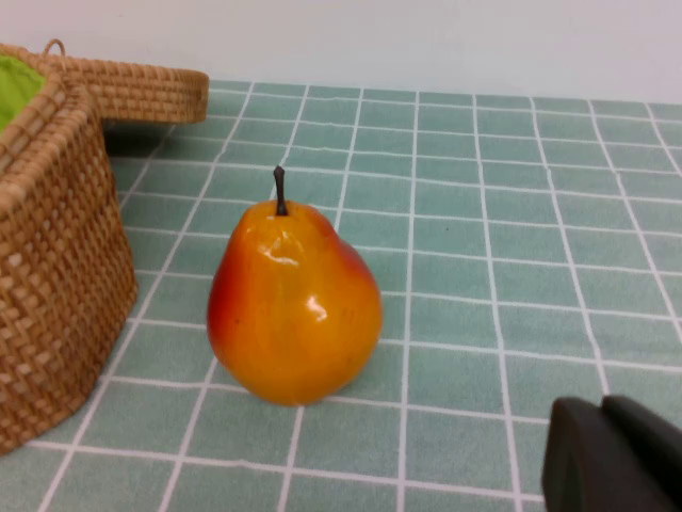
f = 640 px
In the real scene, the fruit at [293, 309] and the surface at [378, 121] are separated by 0.312 m, point to point.
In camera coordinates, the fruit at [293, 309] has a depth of 0.282 m.
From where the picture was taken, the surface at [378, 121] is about 0.554 m away.
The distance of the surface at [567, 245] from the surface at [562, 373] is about 0.118 m.
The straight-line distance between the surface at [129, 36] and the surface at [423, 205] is 0.306 m.
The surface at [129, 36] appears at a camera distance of 0.567 m.
